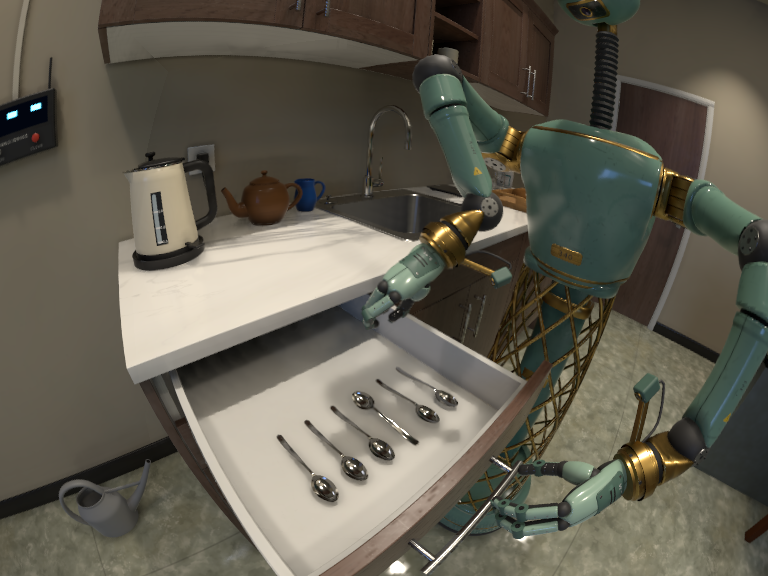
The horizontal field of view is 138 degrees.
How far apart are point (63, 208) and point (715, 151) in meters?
3.611

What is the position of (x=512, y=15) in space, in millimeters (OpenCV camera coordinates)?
(589, -1249, 1002)

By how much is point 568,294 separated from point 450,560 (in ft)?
3.133

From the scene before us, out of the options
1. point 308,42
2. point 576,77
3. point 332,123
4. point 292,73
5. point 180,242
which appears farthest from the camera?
point 576,77

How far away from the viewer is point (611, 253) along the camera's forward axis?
43.6 centimetres

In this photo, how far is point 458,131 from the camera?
363 mm

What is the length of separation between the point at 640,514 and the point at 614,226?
1.377m

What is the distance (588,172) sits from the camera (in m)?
0.392

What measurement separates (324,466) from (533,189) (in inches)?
21.76

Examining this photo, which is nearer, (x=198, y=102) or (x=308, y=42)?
(x=308, y=42)

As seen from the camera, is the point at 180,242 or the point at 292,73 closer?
the point at 180,242

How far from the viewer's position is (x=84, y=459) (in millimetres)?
724

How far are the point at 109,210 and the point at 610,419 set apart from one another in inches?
90.95

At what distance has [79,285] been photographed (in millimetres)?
630

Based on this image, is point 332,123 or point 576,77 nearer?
point 332,123

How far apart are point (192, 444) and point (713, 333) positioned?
11.150 feet

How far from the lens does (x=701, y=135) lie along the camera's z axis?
4.535 feet

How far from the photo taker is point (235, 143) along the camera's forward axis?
0.844 meters

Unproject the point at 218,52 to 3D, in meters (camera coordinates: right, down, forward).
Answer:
(-0.462, -0.658, 0.637)

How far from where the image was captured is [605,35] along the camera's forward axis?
328mm

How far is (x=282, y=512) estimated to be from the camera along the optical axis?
0.315 meters

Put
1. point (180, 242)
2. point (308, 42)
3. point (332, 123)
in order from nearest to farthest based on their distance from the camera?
point (180, 242) → point (308, 42) → point (332, 123)

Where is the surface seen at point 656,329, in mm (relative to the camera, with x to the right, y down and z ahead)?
(2418, 368, 2095)
